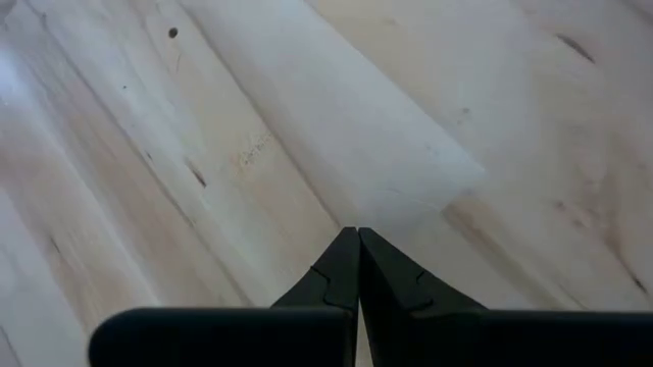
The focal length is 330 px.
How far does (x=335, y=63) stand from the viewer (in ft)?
0.405

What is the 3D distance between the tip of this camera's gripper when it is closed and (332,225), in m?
0.015

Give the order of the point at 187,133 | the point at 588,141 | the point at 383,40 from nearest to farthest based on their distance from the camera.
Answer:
the point at 588,141 < the point at 383,40 < the point at 187,133

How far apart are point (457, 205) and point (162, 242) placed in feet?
0.395

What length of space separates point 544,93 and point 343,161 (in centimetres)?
6.7

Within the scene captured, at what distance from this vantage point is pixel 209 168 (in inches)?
5.42

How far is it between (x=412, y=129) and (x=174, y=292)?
11.7 cm

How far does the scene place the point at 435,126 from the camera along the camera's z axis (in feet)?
0.365

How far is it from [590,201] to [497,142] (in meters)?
0.031

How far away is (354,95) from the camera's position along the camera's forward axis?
12.1 cm

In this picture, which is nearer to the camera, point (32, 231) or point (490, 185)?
point (490, 185)

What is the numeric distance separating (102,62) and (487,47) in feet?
0.561

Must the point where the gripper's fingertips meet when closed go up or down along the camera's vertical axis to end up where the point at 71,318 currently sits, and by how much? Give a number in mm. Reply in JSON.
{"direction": "down", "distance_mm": 45}

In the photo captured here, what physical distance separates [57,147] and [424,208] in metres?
0.180

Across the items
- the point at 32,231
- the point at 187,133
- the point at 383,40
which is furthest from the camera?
the point at 32,231

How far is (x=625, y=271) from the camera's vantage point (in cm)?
9.3

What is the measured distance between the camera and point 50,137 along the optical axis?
6.62 inches

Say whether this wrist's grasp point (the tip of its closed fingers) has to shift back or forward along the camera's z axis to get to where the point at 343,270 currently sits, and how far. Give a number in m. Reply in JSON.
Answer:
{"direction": "back", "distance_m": 0.038}

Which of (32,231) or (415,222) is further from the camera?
(32,231)

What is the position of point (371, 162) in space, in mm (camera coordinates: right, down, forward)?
(16, -8, 117)

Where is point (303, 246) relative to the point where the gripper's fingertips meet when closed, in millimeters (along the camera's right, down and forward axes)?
(-19, 4, 14)

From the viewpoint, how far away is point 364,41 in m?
0.120

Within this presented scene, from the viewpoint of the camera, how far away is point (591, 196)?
97 millimetres

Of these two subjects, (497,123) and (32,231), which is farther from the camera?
(32,231)

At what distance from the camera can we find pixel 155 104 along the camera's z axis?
0.149 metres

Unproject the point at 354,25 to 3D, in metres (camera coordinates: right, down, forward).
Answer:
(0.010, -0.059, 0.122)

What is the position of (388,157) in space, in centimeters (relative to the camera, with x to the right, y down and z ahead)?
(2.2, -0.9, 11.6)
